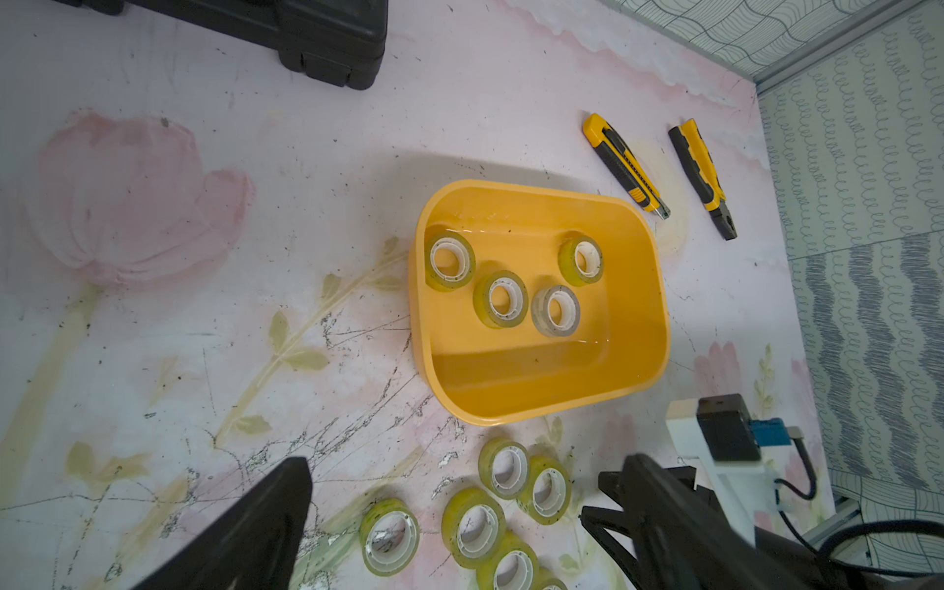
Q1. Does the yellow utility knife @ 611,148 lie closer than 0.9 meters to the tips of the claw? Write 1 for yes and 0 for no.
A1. 1

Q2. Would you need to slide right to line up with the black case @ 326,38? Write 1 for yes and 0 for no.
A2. 0

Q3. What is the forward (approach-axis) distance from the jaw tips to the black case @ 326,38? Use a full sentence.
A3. In the pointing direction, the distance still to close between the jaws and the black case @ 326,38 is 0.216 meters.

